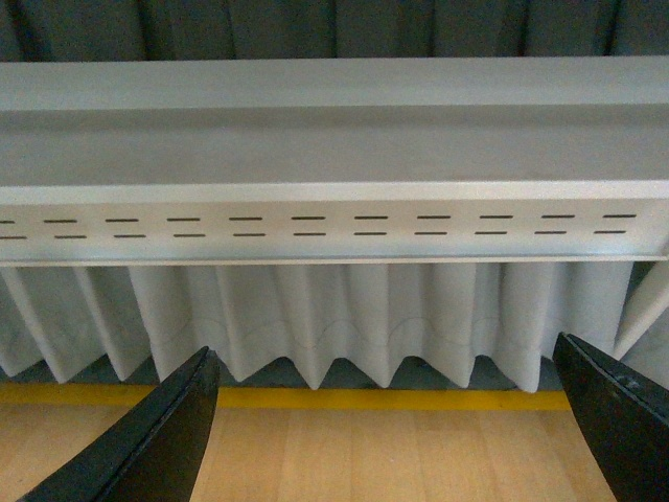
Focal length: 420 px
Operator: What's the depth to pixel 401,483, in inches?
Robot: 26.2 in.
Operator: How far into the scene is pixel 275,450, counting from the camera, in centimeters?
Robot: 71.6 cm.
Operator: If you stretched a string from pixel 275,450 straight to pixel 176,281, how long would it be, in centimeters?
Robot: 34.2 cm.
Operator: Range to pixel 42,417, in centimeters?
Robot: 76.2 cm.
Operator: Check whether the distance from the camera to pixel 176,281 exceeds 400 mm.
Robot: Yes.
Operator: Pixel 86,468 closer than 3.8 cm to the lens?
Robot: No.
